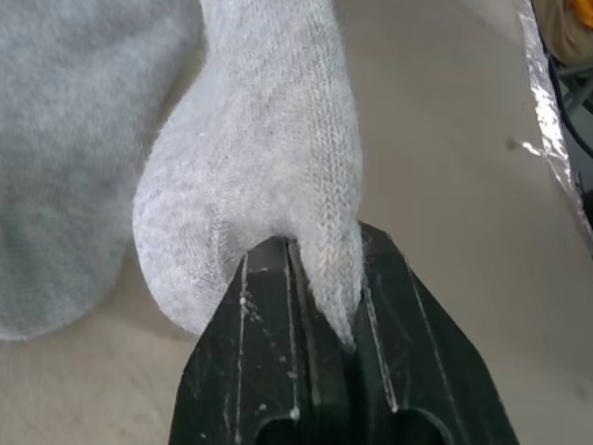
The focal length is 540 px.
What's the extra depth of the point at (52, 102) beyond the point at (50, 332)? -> approximately 2.9 centimeters
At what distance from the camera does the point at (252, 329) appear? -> approximately 6.4 centimeters
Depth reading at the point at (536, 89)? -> approximately 33.9 centimeters
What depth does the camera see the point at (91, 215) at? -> approximately 14.6 centimeters
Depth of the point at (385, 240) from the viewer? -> approximately 7.6 centimeters
